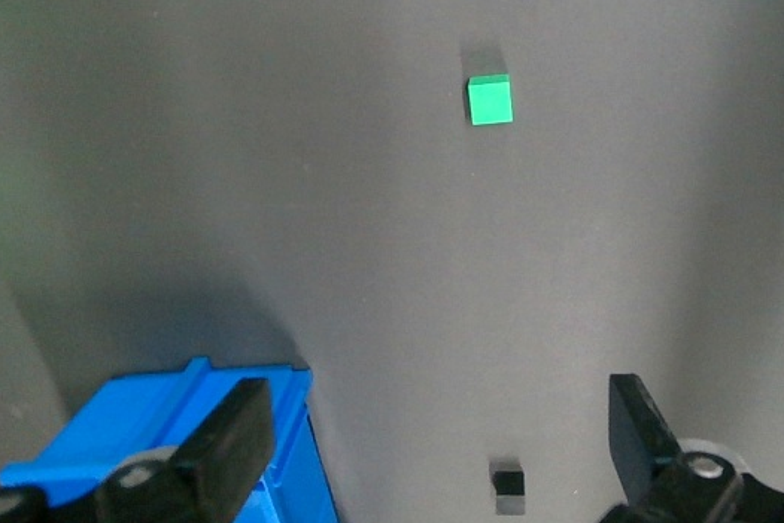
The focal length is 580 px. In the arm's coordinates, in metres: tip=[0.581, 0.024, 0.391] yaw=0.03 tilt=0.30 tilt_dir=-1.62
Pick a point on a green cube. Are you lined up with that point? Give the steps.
Green cube: at (489, 91)
Going straight down, the gripper lands at: (475, 109)
Error right in the image ≈ 0.012 m
Error up in the image ≈ 0.015 m
Image right, in the arm's axes = (cos(yaw), sin(yaw)) = (cos(0.03), sin(0.03)) = (1.000, 0.030)
Image up, in the arm's axes = (-sin(yaw), cos(yaw)) = (-0.030, 1.000)
Move = error right · image right + error up · image up = 0.012 · (1.000, 0.030) + 0.015 · (-0.030, 1.000) = (0.012, 0.015) m
New position = tip + move = (0.581, 0.024) + (0.012, 0.015) = (0.593, 0.039) m
Distance to move = √(0.012² + 0.015²) = 0.019 m
Lined up (within 0.02 m)? 0.019 < 0.02, so yes
